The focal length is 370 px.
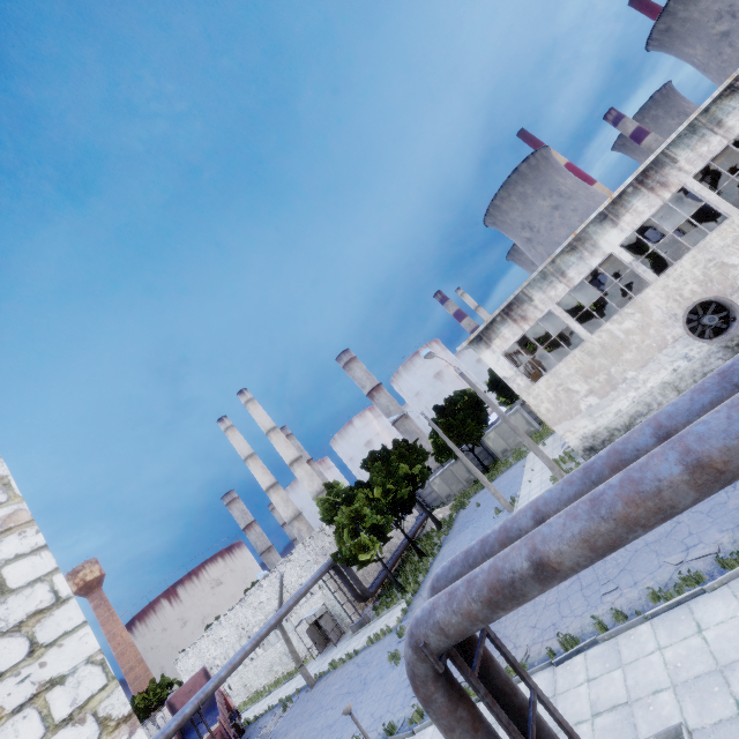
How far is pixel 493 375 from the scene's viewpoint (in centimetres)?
4700

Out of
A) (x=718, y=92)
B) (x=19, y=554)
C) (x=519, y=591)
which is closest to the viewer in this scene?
(x=19, y=554)

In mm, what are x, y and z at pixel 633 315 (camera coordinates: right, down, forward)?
(13935, -2836, 19516)

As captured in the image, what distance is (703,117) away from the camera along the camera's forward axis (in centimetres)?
1762

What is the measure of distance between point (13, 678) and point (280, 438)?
187ft

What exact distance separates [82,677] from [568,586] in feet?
49.6

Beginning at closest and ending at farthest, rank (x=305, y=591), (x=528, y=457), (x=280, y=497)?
(x=305, y=591) < (x=528, y=457) < (x=280, y=497)

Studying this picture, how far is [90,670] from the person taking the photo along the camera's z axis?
2.86 meters

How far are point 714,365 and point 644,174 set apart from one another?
10.2m

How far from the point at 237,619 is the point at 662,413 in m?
43.7

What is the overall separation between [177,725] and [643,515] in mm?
24186

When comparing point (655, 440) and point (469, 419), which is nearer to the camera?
point (655, 440)

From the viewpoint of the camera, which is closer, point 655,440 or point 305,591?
point 655,440

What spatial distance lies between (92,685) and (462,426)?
40479 millimetres

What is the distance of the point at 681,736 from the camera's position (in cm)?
688

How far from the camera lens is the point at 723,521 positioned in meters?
10.4

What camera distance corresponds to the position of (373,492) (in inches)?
1216

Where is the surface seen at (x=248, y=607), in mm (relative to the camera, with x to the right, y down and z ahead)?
(-11715, 23151, 35875)

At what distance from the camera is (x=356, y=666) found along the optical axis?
2266 centimetres

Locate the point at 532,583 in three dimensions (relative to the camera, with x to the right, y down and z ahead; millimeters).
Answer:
(1864, 2443, 4215)

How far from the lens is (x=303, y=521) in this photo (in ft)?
189

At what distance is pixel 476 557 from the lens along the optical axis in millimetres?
5590

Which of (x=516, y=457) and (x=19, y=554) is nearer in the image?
(x=19, y=554)
